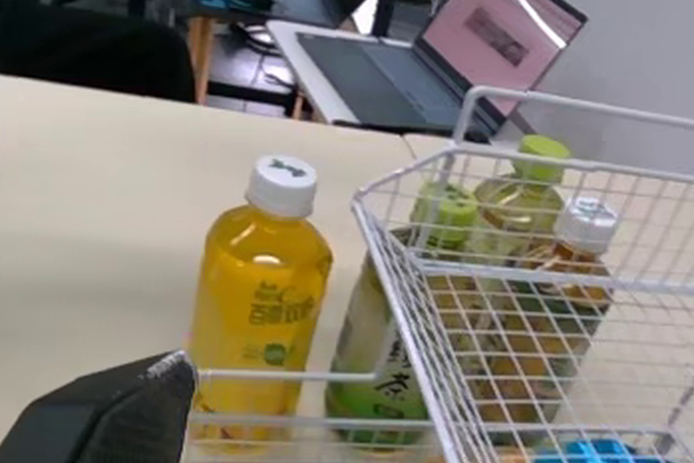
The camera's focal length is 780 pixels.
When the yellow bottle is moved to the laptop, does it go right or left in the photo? right
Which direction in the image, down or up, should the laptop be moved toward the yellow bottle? down
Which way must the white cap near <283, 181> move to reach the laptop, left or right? right
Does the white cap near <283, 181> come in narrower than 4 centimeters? yes
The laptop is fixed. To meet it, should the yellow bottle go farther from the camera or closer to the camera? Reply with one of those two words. farther
